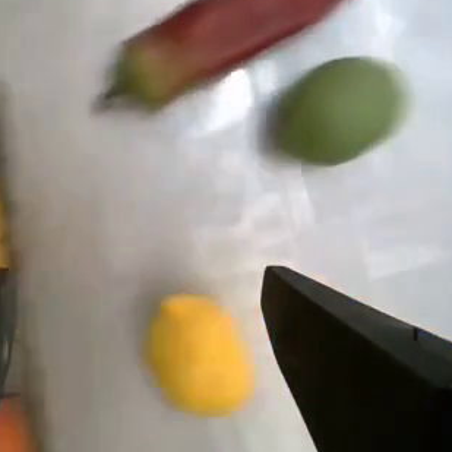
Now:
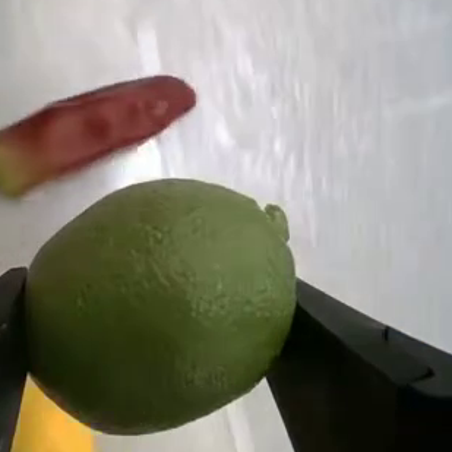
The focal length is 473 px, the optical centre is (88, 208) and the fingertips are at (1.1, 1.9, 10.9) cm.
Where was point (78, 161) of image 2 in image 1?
[228, 59]
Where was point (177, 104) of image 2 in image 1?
out of view
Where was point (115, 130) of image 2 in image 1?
[270, 20]
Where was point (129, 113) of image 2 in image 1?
out of view
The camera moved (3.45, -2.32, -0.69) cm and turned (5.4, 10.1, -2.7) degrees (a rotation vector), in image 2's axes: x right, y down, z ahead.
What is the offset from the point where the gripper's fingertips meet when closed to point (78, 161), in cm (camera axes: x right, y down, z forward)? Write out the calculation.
In image 1: (228, 59)
Lens distortion: small
With the camera's turn undone = (228, 59) rotated by (-5.4, -10.1, 2.7) degrees = (144, 116)
Disparity in x = 144 - 78 = 66 px
Pixels from centre = 144 - 88 = 56 px
Depth = (focal length · move right - pixels from centre · move ahead) / disparity = (473 · 3.45 - 56 · (-0.69)) / 66 = (1631.85 - (-38.64)) / 66 = 1670.49 / 66 = 25.3 cm
Right of the camera = (x - centre x) · depth / focal length = (78 - 88) · 25.3 / 473 = -0.5 cm
Down from the camera = (y - centre y) · depth / focal length = (161 - 208) · 25.3 / 473 = -2.5 cm
Offset = (right, down, depth) - fingertips = (-0.5, -2.5, 25.3) - (1.1, 1.9, 10.9) = (-1.6, -4.4, 14.4) cm
Between the fingers? no
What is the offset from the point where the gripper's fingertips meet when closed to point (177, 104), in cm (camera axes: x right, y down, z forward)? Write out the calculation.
In image 1: out of view, so can't triangulate
Estimated depth ≈ 26.3 cm
Right of the camera = (x - centre x) · depth / focal length = (177 - 88) · 26.3 / 473 = 4.9 cm
Down from the camera = (y - centre y) · depth / focal length = (104 - 208) · 26.3 / 473 = -5.8 cm
Offset = (right, down, depth) - fingertips = (4.9, -5.8, 26.3) - (1.1, 1.9, 10.9) = (3.8, -7.7, 15.4) cm
Between the fingers? no
